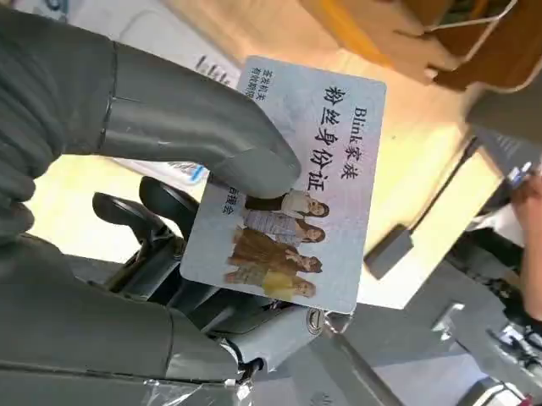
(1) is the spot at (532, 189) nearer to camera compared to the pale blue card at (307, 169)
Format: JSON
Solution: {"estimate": false}
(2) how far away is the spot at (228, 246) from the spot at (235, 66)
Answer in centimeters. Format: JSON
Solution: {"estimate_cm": 13.1}
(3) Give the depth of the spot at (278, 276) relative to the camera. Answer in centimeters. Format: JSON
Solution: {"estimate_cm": 11.7}
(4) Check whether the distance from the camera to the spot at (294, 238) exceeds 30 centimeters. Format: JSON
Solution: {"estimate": false}
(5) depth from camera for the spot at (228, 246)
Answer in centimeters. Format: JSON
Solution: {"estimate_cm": 11.9}
